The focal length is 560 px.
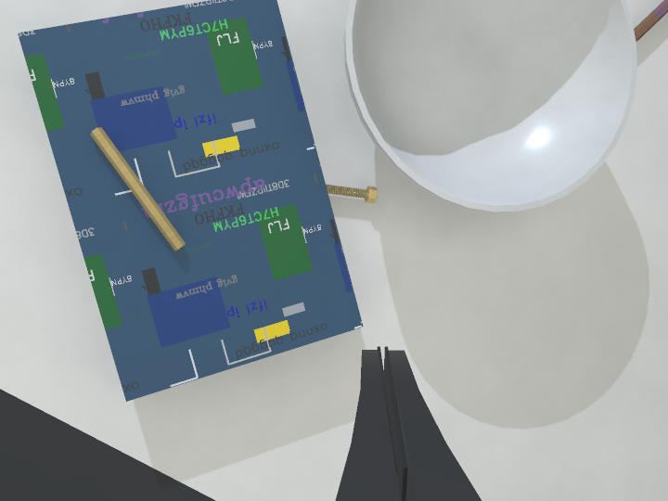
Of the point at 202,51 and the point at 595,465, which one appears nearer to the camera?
the point at 202,51

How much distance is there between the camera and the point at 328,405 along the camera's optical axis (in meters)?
0.298

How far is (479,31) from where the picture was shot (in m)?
0.312

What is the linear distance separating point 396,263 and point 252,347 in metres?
0.092

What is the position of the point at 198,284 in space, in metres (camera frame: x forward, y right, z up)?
(0.262, -0.064, -0.016)

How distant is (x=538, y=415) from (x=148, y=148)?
0.260 m

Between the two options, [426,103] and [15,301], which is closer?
[15,301]

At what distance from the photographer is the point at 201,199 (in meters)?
0.262

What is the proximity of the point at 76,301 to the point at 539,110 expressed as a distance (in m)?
0.265

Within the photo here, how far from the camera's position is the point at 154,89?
257mm

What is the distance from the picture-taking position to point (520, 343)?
12.73 inches

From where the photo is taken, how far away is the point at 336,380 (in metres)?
0.299

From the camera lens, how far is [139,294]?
0.256 metres

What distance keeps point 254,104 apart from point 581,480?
0.286m

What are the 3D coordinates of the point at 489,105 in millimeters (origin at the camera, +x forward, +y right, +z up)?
(314, 88, 82)

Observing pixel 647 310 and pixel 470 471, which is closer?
pixel 470 471

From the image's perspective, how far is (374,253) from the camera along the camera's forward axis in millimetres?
303
